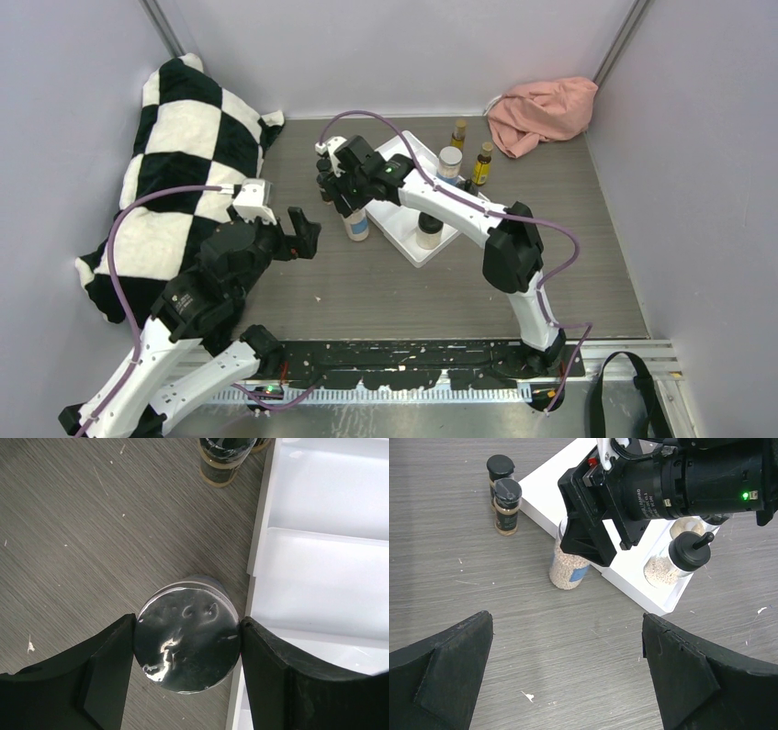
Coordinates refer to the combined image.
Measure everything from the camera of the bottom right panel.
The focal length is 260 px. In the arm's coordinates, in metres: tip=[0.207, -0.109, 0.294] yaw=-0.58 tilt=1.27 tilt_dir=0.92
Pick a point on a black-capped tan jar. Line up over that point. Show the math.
Black-capped tan jar: pixel (671, 563)
Going straight down, the gripper lands at: (527, 665)
Error right in the image ≈ 0.216 m
Error up in the image ≈ 0.155 m
Image right, in the arm's axes = (cos(yaw), sin(yaw)) = (cos(-0.58), sin(-0.58)) = (0.836, -0.548)
Image up, in the arm's axes = (-sin(yaw), cos(yaw)) = (0.548, 0.836)
Move = error right × image right + error up × image up = 0.216 × (0.836, -0.548) + 0.155 × (0.548, 0.836) = (0.266, 0.011) m
Target = tip + move = (0.207, -0.109) + (0.266, 0.011) = (0.473, -0.098) m
Distance to move = √(0.266² + 0.011²) = 0.266 m
Lined up to begin with (within 0.02 m)? 0.266 ≥ 0.02, so no
